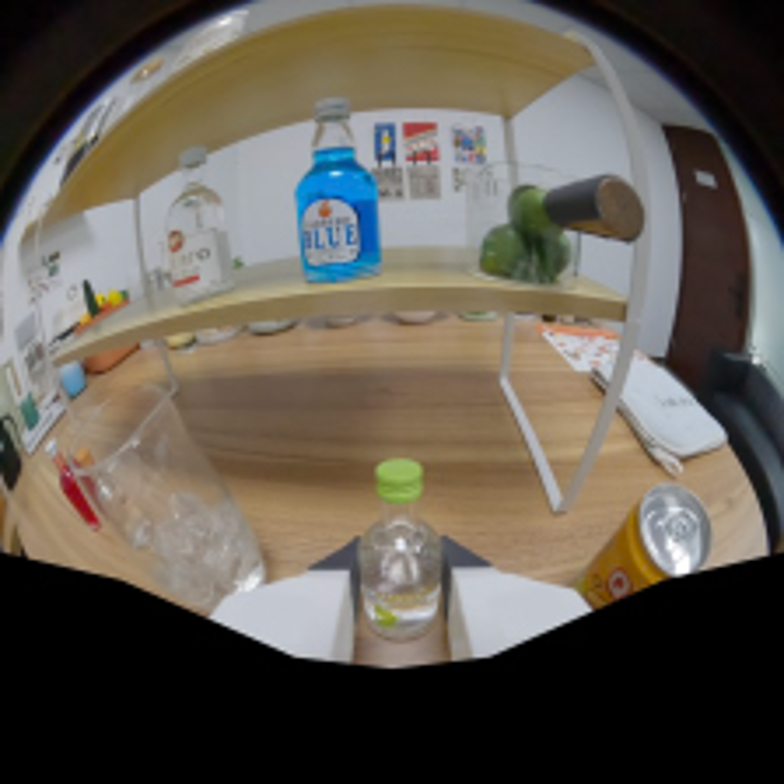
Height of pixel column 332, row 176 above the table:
21.0 centimeters
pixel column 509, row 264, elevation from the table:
16.8 centimeters
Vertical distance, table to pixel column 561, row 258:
17.3 centimeters
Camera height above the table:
18.4 centimeters
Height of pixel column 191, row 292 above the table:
16.6 centimeters
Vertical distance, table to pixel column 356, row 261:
16.8 centimeters
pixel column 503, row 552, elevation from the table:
0.0 centimeters
